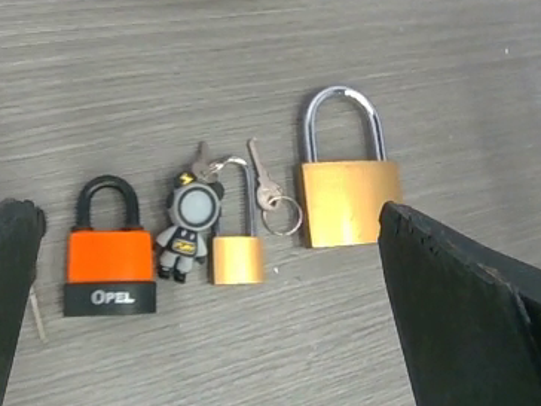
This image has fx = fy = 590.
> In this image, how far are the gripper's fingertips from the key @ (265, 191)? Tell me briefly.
The gap is 19.8 cm.
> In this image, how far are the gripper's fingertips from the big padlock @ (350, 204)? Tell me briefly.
The gap is 21.0 cm.
